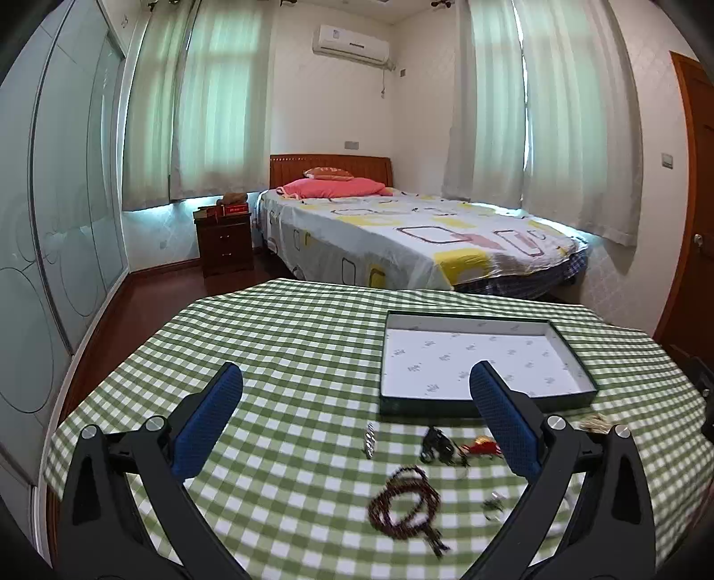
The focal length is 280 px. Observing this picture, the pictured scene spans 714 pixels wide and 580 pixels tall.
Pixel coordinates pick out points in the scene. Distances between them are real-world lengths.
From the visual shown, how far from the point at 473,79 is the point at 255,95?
1.864 metres

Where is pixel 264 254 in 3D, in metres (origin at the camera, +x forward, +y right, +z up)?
(2.472, -0.868, 0.314)

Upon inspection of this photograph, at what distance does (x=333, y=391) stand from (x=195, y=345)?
0.854 ft

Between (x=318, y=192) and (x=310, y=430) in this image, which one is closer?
(x=310, y=430)

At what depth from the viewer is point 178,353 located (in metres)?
0.385

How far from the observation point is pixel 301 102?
221.5cm

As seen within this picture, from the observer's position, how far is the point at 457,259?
700 millimetres

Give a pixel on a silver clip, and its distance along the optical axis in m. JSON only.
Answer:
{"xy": [369, 440], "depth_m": 0.271}

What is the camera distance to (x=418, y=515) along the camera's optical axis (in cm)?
18.3

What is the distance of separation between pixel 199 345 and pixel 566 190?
6.464ft

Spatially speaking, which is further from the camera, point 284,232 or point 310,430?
point 284,232

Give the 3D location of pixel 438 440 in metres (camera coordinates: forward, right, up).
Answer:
(0.258, 0.089, -0.167)

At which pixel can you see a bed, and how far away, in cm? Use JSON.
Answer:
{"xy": [402, 237], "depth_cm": 84.3}

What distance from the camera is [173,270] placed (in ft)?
6.890

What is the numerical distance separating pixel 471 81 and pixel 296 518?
8.518 feet

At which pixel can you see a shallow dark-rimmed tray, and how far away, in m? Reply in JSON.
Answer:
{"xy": [573, 360], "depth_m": 0.343}

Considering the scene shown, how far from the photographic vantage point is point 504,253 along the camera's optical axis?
817mm

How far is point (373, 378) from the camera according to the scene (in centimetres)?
37.0

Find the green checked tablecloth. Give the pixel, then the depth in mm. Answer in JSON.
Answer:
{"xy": [290, 339], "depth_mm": 451}

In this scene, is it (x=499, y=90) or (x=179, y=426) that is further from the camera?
(x=499, y=90)

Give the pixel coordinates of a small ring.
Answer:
(493, 509)

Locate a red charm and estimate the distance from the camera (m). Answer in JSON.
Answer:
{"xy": [480, 447], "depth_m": 0.243}

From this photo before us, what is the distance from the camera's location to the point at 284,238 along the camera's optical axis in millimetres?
1652
